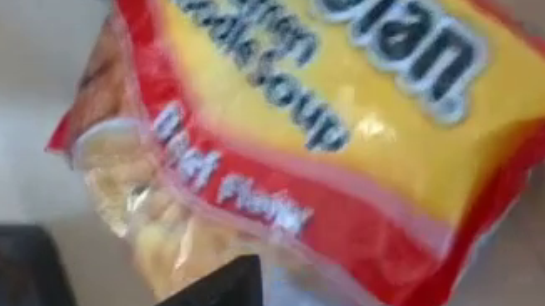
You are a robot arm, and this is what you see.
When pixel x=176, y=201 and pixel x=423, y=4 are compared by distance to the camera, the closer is pixel x=423, y=4.
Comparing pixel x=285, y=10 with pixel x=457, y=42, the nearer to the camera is pixel x=457, y=42.
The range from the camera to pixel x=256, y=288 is 100 mm.
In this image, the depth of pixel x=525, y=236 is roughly 107 mm.
